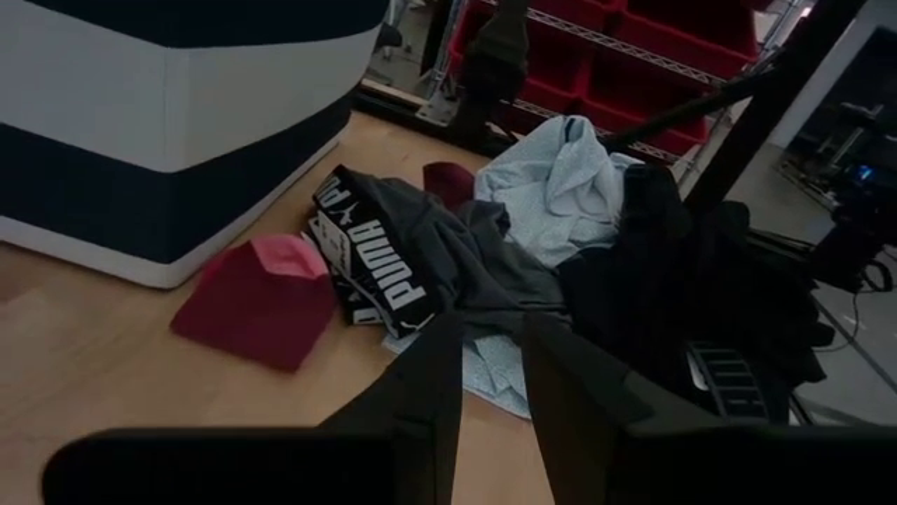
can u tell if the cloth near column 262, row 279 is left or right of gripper Left, I think.
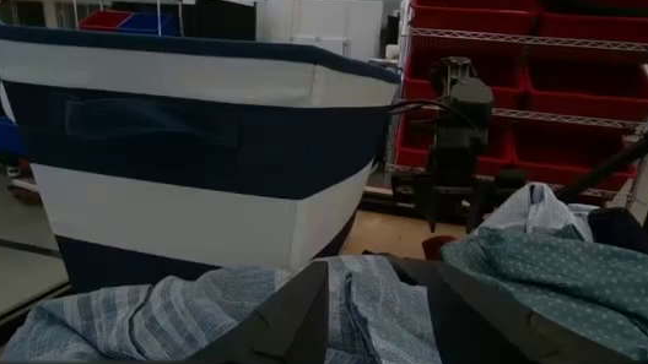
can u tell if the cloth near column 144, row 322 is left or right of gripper Left, I think.
